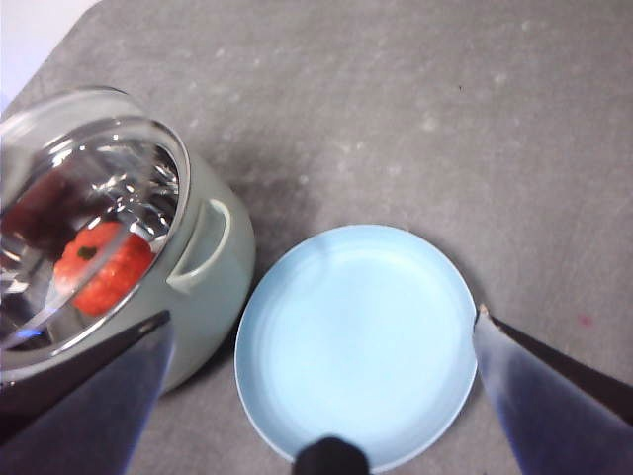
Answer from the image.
Prompt: Ignoring left-right and up-down, how far ahead of the fingers along the gripper's pointing direction is the blue plate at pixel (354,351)?
Response: ~0.196 m.

Prompt: What direction, left or right, puts the gripper in line with the blue plate?
Response: Right.

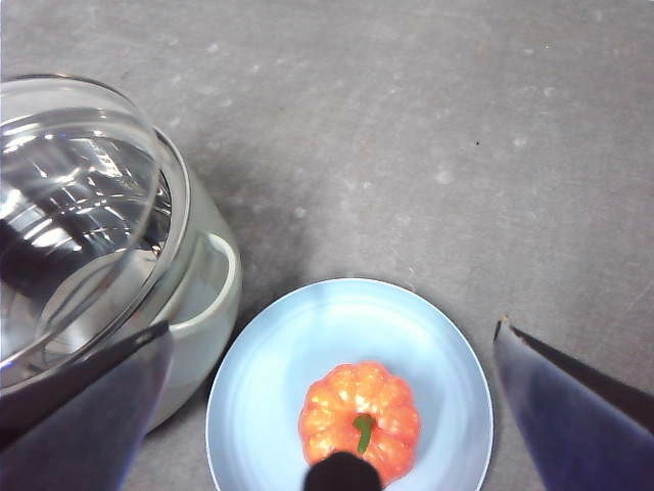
Prompt: Ignoring left-right and up-down, how far ahead of the fingers along the gripper's pointing direction is the orange pumpkin?
Response: ~0.117 m.

Prompt: What direction, left or right, puts the gripper in line with the orange pumpkin?
Response: Right.

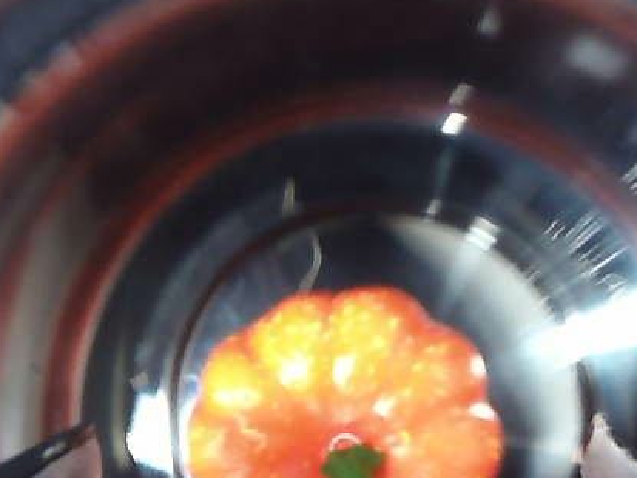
Prompt: Ignoring left-right and up-down, how far ahead of the fingers along the gripper's pointing direction is the orange pumpkin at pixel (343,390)?
Response: ~0.023 m.

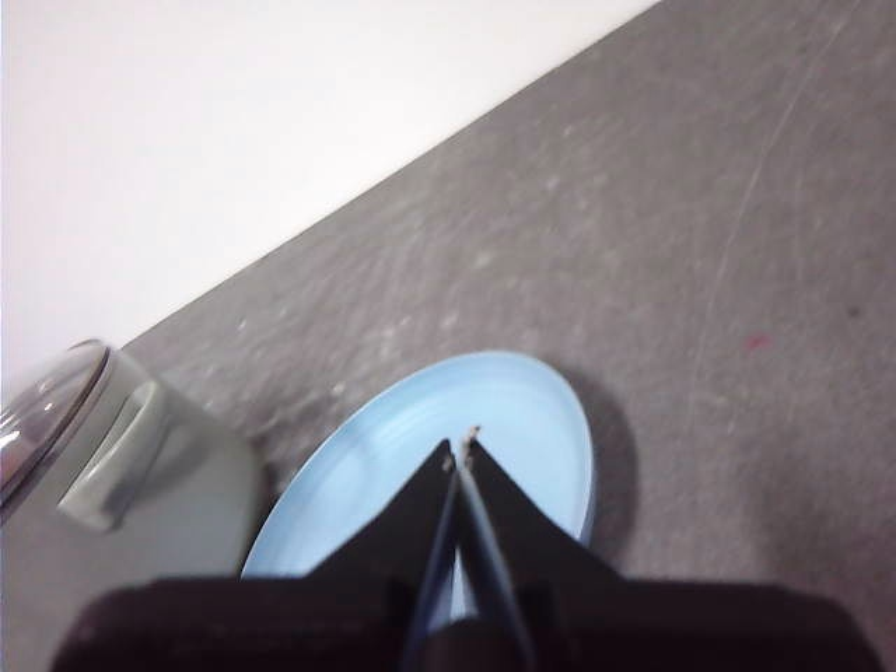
Prompt: Ignoring left-right and up-down, how far ahead of the fingers along the gripper's pointing direction is the blue plate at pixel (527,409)?
Response: ~0.164 m.

